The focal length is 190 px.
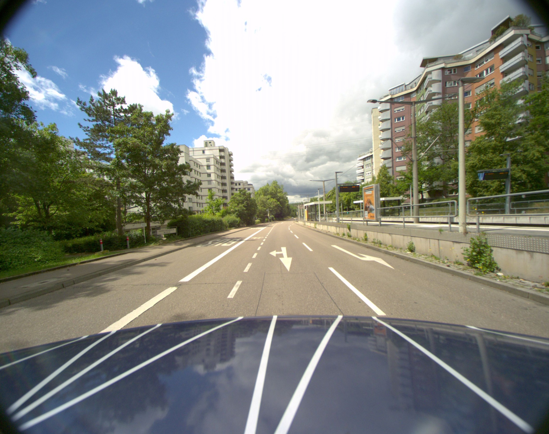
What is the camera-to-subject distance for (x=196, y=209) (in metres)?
63.8

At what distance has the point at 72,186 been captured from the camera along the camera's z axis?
58.7ft

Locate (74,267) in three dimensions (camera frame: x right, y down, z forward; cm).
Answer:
(-736, 177, 704)

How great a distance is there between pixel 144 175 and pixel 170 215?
10.2 feet

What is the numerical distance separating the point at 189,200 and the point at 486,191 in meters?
62.2

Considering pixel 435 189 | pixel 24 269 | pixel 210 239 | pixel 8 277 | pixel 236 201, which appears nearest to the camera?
pixel 8 277

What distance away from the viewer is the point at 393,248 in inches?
320

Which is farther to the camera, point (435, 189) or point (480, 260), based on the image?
point (435, 189)

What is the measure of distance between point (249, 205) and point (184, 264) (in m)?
31.3

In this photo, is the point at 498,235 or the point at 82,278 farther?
the point at 82,278

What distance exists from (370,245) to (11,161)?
19886 millimetres

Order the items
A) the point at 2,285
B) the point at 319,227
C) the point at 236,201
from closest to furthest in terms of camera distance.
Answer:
the point at 2,285
the point at 319,227
the point at 236,201

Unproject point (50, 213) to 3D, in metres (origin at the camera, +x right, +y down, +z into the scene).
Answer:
(-20.73, -0.51, 17.73)

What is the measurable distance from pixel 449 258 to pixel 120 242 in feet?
60.9

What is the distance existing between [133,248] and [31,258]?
6.32 meters

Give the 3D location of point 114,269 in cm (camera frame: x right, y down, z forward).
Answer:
(-576, 179, 687)

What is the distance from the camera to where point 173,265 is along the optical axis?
24.6 feet

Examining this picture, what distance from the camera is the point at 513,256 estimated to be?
13.0 ft

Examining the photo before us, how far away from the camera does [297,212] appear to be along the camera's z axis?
54.6 metres

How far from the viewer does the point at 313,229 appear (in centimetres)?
2365

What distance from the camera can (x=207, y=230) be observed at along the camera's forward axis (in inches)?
819

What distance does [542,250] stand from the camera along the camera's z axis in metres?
3.52
